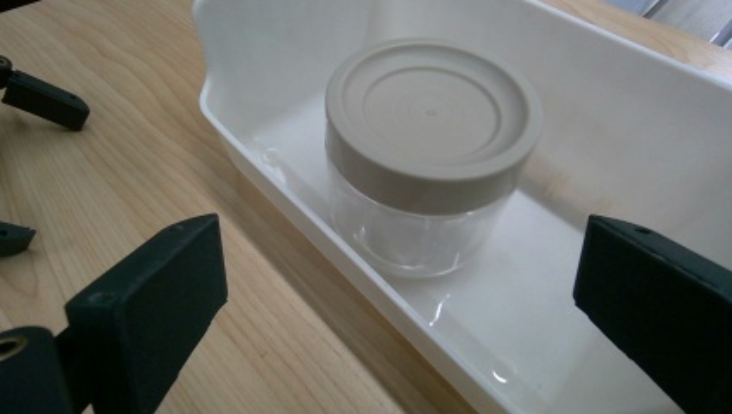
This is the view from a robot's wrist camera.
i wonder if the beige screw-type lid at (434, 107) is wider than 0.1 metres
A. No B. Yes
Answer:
A
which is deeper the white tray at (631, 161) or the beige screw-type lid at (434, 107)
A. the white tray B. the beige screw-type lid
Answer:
A
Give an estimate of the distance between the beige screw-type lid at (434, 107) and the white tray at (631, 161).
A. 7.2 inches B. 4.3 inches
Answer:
B
